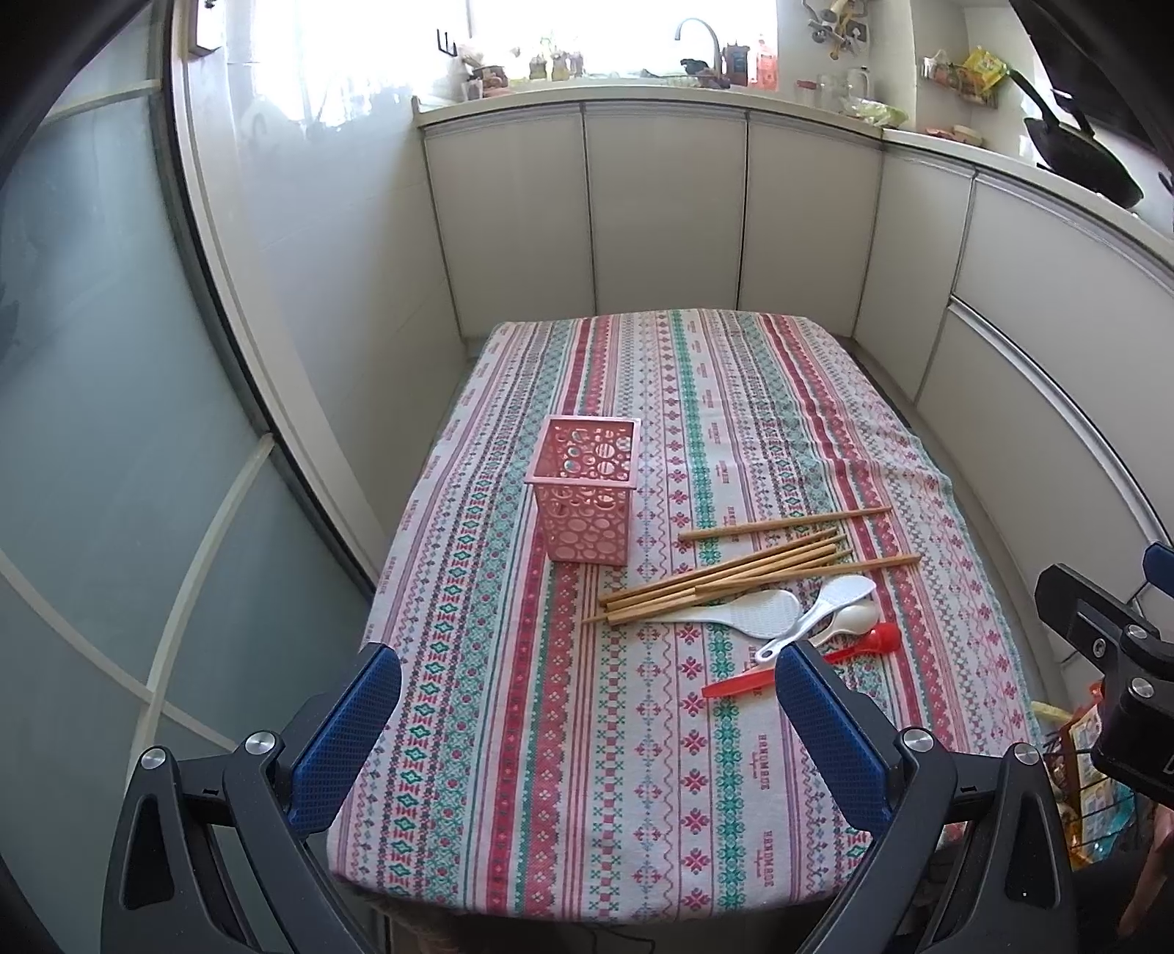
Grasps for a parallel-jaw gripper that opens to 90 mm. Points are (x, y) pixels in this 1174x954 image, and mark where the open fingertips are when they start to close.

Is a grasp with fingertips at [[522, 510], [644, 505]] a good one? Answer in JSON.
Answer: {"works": true}

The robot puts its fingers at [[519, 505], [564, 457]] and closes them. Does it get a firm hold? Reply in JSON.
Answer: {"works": false, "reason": "slips"}

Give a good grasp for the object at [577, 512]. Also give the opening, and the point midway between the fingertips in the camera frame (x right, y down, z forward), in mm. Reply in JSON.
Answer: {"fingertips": [[528, 489], [643, 490]], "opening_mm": 88, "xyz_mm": [-4, -19, 345]}

